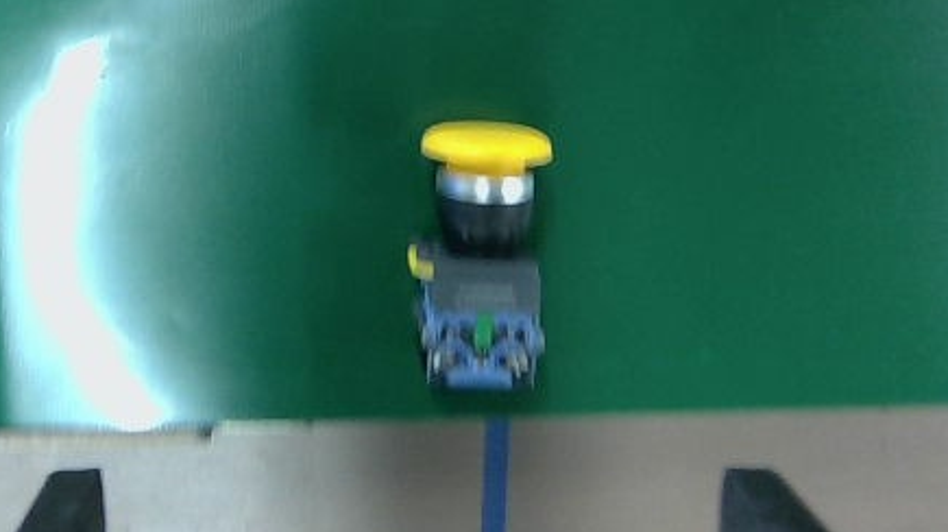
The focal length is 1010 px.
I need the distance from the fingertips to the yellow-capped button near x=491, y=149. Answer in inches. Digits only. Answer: 7.1
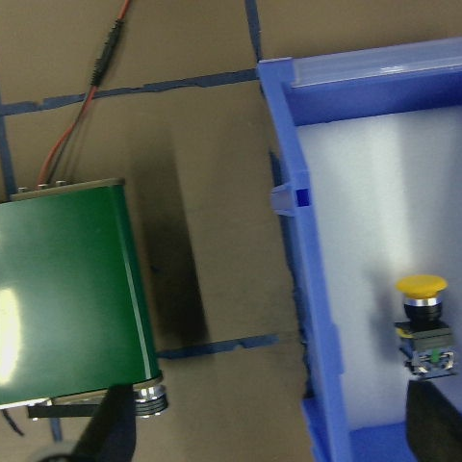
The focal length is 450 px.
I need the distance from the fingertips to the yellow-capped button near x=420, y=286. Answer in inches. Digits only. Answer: 9.2
